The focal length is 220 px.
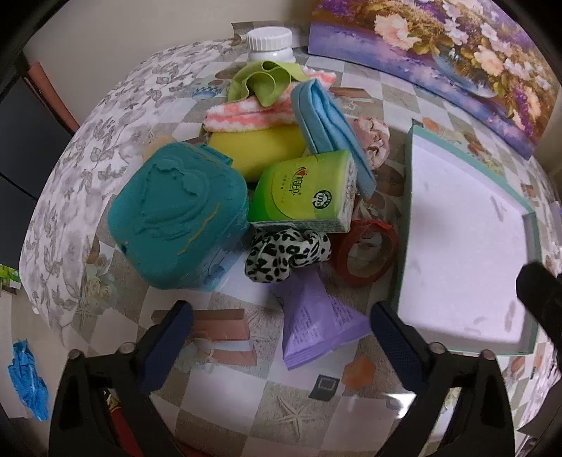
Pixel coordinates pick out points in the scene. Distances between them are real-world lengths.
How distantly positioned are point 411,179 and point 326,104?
11.4cm

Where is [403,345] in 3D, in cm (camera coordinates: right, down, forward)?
(5.1, 4.3, 7.1)

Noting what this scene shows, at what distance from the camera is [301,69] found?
171mm

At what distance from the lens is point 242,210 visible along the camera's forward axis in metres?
0.117

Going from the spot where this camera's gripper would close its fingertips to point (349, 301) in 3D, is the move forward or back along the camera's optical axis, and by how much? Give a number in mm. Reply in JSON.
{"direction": "forward", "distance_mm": 41}

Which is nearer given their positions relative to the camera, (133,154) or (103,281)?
(103,281)

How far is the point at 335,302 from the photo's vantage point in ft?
0.438

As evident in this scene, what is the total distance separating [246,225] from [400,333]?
0.109 meters

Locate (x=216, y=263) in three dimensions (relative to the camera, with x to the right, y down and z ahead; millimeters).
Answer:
(-42, 14, 135)

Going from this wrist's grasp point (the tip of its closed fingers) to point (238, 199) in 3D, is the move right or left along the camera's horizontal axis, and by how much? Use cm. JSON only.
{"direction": "left", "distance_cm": 2.2}

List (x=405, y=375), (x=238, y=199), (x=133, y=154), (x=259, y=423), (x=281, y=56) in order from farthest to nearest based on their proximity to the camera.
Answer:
(x=133, y=154), (x=281, y=56), (x=259, y=423), (x=238, y=199), (x=405, y=375)

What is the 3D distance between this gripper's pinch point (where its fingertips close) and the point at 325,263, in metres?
0.067

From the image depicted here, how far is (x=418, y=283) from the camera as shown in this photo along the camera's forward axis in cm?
17.0

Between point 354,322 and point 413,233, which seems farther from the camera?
point 413,233

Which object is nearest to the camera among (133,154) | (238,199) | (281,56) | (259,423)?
(238,199)

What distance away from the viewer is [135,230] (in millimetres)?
102

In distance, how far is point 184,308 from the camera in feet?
0.316

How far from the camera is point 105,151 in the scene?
24.2 cm

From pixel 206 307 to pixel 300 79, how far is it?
226 millimetres

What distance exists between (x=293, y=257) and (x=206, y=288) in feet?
0.289

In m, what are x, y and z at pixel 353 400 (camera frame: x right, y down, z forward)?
(0.065, 0.141, 0.144)

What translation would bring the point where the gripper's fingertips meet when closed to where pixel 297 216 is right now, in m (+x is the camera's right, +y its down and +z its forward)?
(0.010, -0.048, -0.016)

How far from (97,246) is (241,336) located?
0.683ft

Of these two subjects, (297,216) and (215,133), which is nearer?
(297,216)

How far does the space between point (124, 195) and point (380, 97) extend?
344 millimetres

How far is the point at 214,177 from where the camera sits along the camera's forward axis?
0.363 ft

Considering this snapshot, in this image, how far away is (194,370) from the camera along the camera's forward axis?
15.7 centimetres
